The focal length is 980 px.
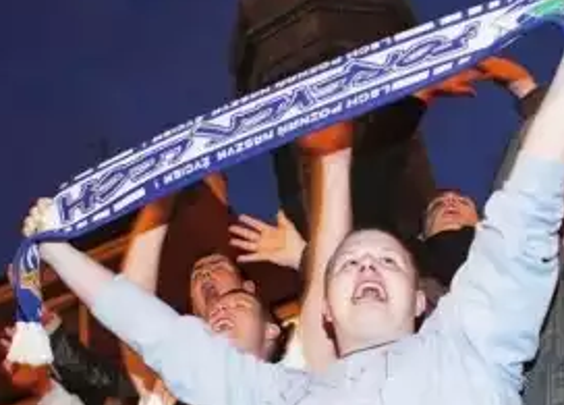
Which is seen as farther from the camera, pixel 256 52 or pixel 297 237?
pixel 256 52

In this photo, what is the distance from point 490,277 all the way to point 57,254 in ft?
4.73

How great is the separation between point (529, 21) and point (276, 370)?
1.27 metres

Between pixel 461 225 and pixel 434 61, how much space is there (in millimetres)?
685

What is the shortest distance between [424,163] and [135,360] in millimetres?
2407

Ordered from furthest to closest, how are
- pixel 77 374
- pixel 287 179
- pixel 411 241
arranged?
pixel 287 179
pixel 411 241
pixel 77 374

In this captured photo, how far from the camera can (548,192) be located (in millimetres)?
2165

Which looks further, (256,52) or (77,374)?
(256,52)

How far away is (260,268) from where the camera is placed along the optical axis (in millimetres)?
16382

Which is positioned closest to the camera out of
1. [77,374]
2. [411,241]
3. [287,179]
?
[77,374]

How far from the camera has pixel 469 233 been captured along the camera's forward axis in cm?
325

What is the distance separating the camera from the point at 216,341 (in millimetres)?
2474

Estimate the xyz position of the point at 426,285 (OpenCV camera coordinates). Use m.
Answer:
(0.51, 0.29, 3.46)

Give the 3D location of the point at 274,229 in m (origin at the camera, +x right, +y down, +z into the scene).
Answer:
(-0.03, 0.11, 4.11)

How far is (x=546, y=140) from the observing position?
7.41ft

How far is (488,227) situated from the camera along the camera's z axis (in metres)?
2.22

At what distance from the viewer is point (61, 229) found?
11.0 feet

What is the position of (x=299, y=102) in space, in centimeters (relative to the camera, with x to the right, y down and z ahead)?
(6, -32, 328)

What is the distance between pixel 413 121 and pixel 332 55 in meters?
0.56

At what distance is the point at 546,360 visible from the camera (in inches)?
92.8

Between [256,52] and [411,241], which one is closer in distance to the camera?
[411,241]

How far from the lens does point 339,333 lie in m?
2.41

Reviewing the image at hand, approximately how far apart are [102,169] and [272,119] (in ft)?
2.21
